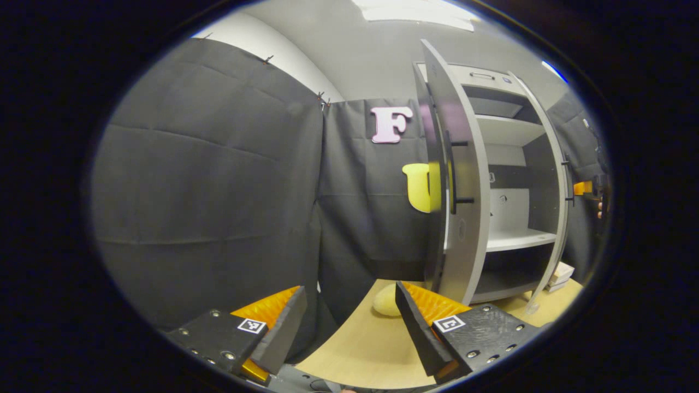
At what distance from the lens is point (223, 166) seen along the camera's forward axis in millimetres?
534

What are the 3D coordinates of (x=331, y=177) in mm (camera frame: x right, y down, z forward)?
(-110, -152, 1063)

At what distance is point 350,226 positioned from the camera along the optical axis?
1.00 metres

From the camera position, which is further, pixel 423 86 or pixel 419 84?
pixel 419 84

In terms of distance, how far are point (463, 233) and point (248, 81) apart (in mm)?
1064

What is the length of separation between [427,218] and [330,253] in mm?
621

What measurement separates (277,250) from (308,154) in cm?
65.3

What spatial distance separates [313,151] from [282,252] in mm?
710

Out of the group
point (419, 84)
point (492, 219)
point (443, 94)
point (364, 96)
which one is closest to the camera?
point (443, 94)

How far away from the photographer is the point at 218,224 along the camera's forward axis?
506mm

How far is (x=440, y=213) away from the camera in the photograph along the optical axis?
432 mm

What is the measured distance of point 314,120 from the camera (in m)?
1.08

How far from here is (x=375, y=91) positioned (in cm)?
246.1

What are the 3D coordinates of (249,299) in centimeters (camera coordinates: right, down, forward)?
(-43.2, 49.5, 54.6)

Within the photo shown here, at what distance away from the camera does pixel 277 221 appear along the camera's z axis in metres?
0.77

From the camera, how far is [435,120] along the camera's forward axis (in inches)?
16.64

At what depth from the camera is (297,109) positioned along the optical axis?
3.069 ft

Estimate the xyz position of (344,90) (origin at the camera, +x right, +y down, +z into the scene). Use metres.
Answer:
(-0.071, -2.119, 2.486)

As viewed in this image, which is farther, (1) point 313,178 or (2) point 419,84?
(1) point 313,178

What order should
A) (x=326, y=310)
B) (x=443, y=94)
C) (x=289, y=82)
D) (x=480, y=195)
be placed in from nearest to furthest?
(x=480, y=195)
(x=443, y=94)
(x=289, y=82)
(x=326, y=310)

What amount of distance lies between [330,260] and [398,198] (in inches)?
23.15

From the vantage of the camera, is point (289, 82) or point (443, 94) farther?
point (289, 82)

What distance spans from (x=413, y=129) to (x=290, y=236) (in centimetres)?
103.4
